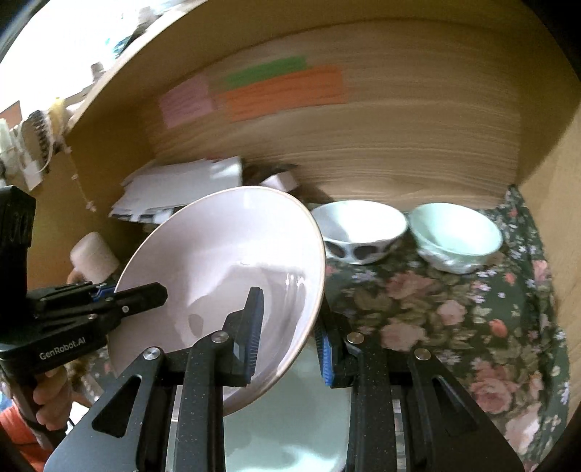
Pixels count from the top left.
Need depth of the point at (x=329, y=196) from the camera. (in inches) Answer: 16.0 in
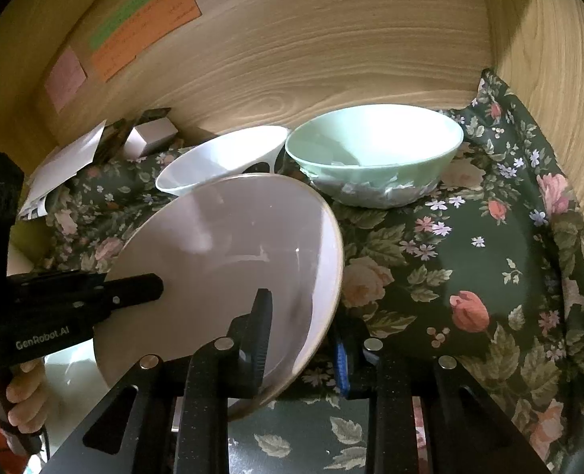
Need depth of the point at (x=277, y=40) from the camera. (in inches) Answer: 8.2 in
